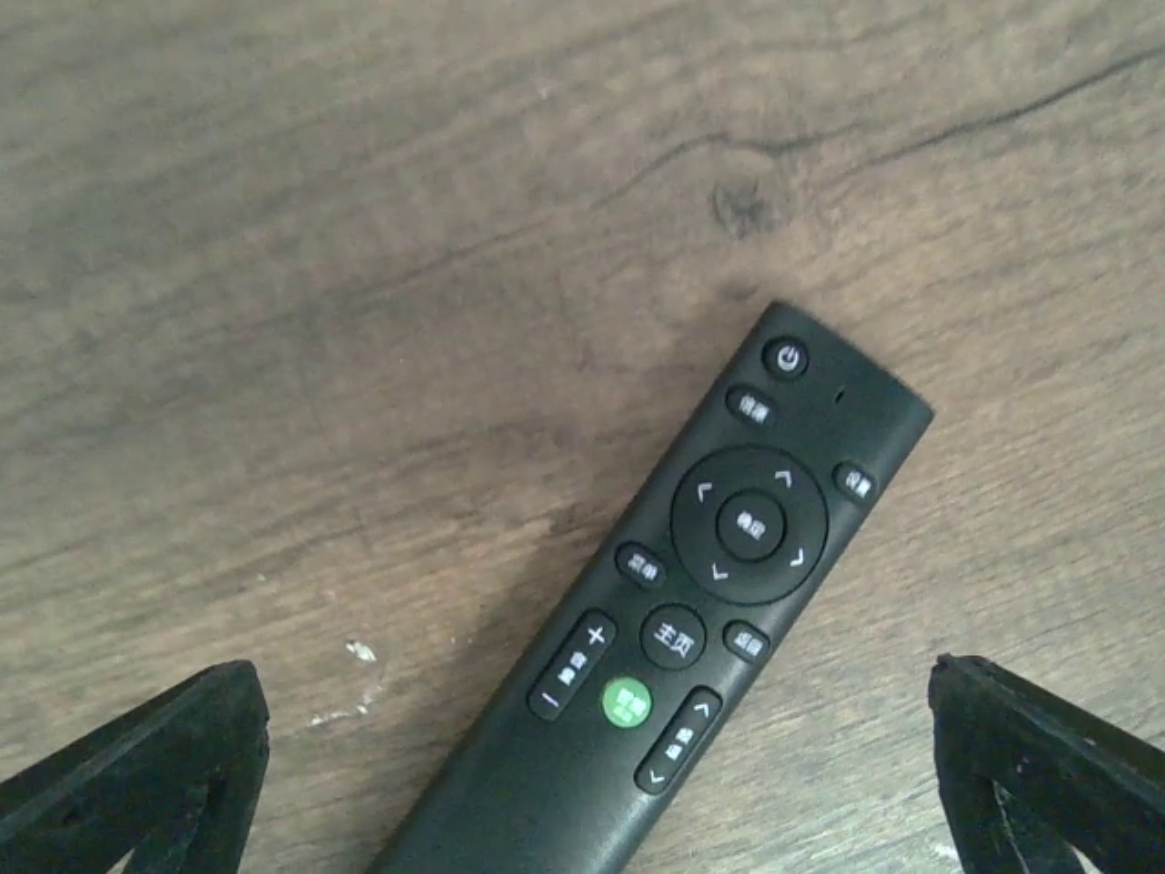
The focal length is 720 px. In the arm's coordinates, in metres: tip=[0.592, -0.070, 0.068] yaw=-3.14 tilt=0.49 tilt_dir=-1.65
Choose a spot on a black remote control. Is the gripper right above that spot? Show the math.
Black remote control: pixel (668, 623)
Going straight down, the gripper lands at: (586, 643)
Offset right in the image ~ 0.016 m
Offset up in the image ~ 0.003 m
Image right, in the arm's axes = (cos(yaw), sin(yaw)) = (cos(-3.14), sin(-3.14)) = (-1.000, -0.002)
Image up, in the arm's axes = (-sin(yaw), cos(yaw)) = (0.002, -1.000)
Move = offset right * image right + offset up * image up = 0.016 * (-1.000, -0.002) + 0.003 * (0.002, -1.000) = (-0.016, -0.003) m
Goal = tip + move = (0.592, -0.070) + (-0.016, -0.003) = (0.576, -0.073) m
Length of the move = sqrt((-0.016)**2 + (-0.003)**2) = 0.016 m
Lined up (within 0.02 m)? 0.016 < 0.02, so yes
